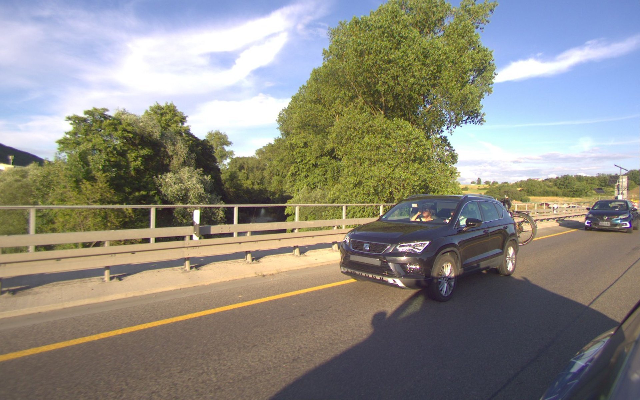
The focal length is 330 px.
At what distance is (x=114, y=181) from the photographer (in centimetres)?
3789

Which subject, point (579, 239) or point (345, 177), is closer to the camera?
point (579, 239)

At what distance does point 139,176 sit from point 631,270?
45.7m

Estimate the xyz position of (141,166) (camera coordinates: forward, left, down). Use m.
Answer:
(38.92, 20.55, -3.37)

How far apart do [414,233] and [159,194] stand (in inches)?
1767

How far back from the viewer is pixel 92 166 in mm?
33740

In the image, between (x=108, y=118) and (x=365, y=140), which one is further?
(x=108, y=118)

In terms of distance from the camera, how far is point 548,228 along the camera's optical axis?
55.6 feet

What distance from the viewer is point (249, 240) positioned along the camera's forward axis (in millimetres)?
7038

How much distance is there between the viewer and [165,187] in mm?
41353

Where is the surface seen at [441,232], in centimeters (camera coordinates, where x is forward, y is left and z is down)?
(485, -184, 52)

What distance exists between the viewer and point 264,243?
7205 mm

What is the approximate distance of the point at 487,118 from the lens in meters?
38.4

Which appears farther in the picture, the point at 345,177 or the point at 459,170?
the point at 345,177

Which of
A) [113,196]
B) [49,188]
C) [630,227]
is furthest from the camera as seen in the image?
[49,188]

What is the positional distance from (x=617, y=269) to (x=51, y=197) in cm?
4035

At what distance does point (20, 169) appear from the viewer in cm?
3791

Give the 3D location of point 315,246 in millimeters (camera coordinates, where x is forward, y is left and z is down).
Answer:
(9289, 16, 1351)

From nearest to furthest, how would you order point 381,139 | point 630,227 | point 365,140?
1. point 630,227
2. point 365,140
3. point 381,139

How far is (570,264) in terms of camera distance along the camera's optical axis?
25.1 ft

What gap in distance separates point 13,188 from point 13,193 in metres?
0.59

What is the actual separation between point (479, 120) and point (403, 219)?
3862 centimetres

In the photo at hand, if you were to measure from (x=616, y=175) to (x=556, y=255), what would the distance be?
179ft
